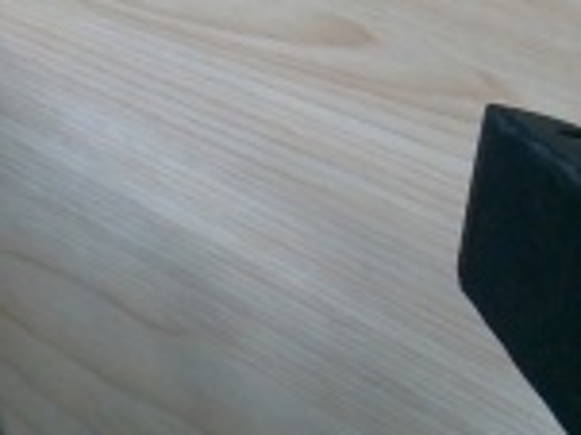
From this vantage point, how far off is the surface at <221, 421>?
17.9 cm.
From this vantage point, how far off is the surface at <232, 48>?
22.4 cm.
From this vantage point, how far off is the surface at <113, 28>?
22.6 cm.
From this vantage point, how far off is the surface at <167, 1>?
23.1 cm.
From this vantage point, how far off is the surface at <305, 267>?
19.6 cm.
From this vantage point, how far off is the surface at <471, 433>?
18.2 cm.
